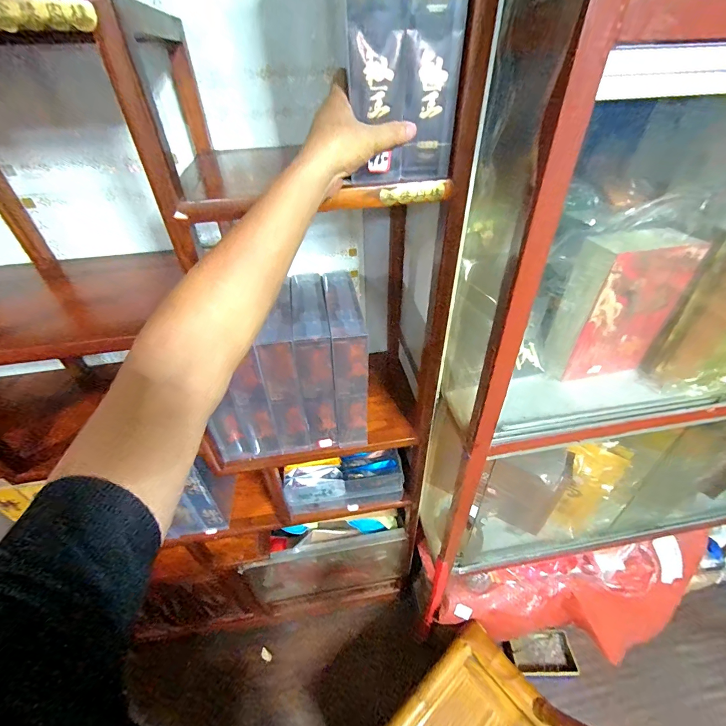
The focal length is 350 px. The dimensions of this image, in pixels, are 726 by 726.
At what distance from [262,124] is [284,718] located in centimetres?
173.9

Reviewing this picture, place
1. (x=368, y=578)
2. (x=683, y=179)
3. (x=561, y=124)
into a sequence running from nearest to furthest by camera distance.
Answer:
(x=561, y=124), (x=683, y=179), (x=368, y=578)

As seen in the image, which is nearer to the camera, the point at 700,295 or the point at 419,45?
the point at 419,45

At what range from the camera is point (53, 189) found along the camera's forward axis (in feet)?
2.001

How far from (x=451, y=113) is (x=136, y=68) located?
0.990 feet

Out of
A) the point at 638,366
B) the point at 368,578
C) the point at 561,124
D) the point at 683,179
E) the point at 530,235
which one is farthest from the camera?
the point at 368,578

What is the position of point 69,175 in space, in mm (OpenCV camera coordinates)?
(-497, -317, 600)

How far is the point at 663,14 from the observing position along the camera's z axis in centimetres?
25.6

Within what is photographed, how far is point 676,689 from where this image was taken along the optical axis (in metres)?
1.190

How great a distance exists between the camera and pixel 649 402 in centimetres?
61.2

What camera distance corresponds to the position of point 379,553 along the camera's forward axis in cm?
110.4

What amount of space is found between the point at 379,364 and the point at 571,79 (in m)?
0.671

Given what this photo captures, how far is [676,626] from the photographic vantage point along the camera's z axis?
1367mm

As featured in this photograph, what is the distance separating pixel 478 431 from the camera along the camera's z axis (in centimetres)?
52.2

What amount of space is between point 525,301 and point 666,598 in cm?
123.7

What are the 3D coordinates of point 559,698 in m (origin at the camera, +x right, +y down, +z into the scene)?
(0.674, 1.149, 1.214)

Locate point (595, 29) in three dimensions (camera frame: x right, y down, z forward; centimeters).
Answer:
(16.4, -23.5, 24.9)

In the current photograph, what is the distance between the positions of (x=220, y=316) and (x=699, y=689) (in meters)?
1.904

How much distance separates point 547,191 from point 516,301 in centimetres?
11.1

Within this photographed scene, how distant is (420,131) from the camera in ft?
1.265

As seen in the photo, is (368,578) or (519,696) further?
(368,578)

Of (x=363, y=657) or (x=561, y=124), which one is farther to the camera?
(x=363, y=657)

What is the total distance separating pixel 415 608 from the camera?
1.285 metres
